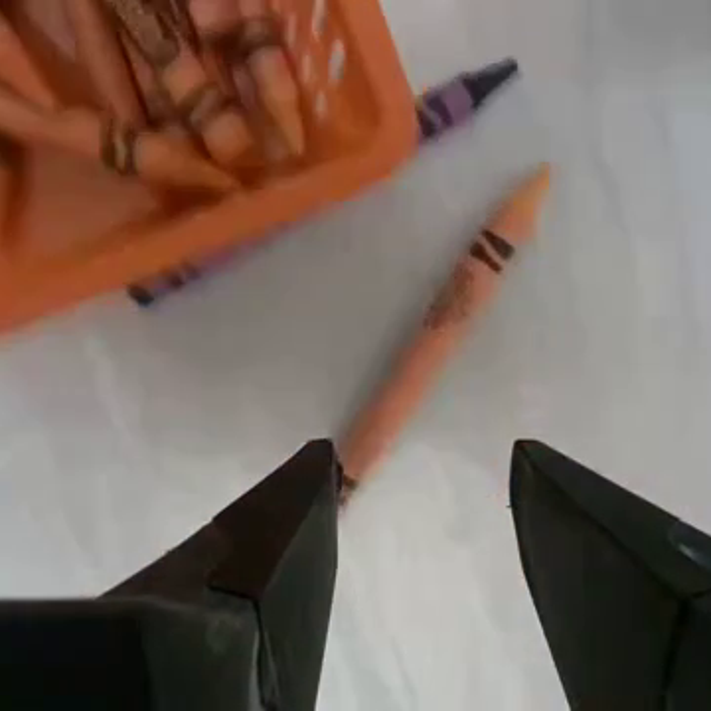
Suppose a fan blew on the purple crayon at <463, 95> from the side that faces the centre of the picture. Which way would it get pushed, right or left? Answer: Right.
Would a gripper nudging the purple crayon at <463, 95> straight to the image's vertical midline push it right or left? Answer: Left.
